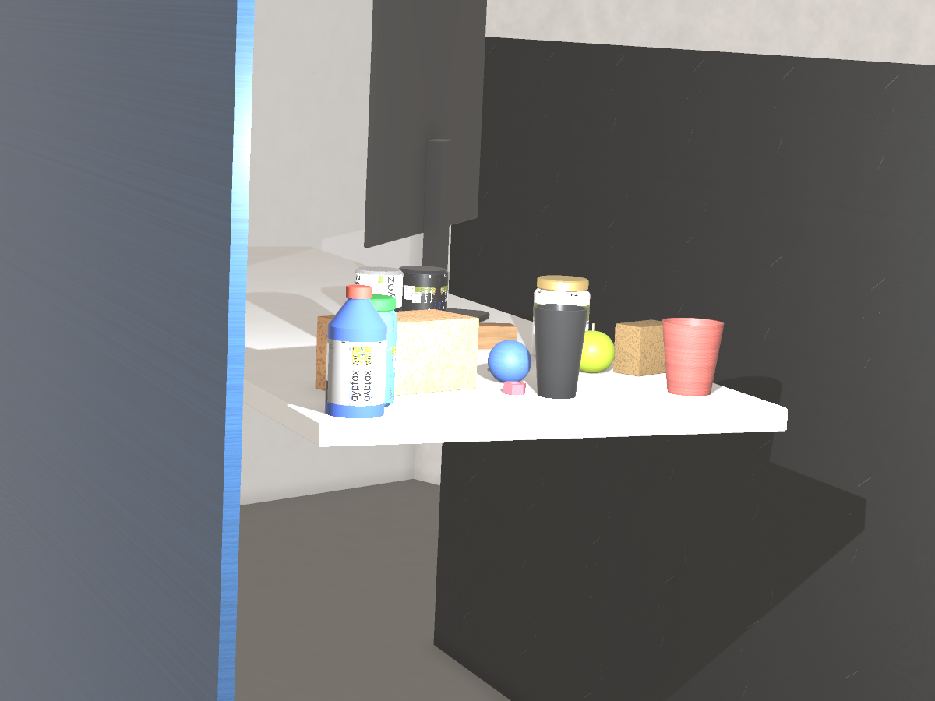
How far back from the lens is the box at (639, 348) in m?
3.07 m
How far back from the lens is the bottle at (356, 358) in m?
2.66 m
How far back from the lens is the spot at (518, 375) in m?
2.95 m
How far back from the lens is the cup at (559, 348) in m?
2.85 m
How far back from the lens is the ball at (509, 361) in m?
2.94 m
